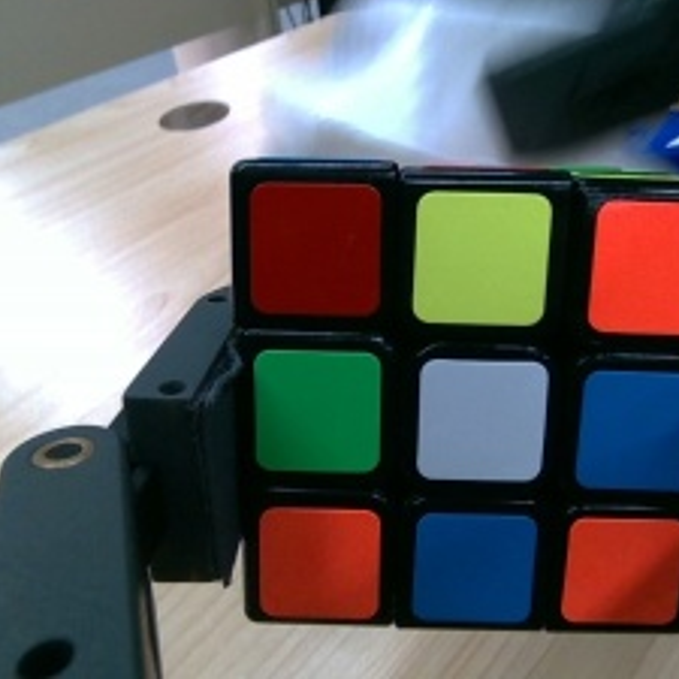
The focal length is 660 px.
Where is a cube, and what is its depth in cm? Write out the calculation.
Location: (481, 390)
Edges: (470, 625), (489, 170)
Size in the image = sqrt((489 - 470)^2 + (625 - 170)^2) = 455 px
True size: about 6.0 cm
Depth = focal length * true size / size in the image = 660 * 6.0 / 455 = 8.7 cm
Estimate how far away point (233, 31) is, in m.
1.777
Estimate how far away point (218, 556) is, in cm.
7.6
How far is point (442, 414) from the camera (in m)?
0.082
